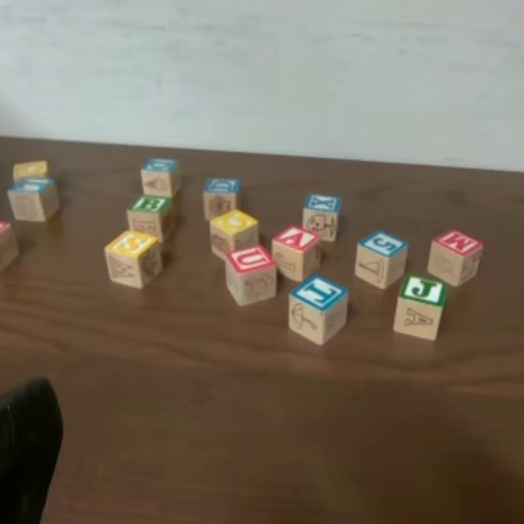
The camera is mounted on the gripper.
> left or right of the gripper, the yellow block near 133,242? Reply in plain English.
The yellow block near 133,242 lies to the gripper's left.
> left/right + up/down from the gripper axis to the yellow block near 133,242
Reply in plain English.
To line the gripper up with the yellow block near 133,242 in its own frame, it should move 138 mm to the left and 95 mm down.
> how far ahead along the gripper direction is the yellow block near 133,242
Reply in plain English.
Measured along the approach axis, the fingertips are short of the yellow block near 133,242 by 282 mm.
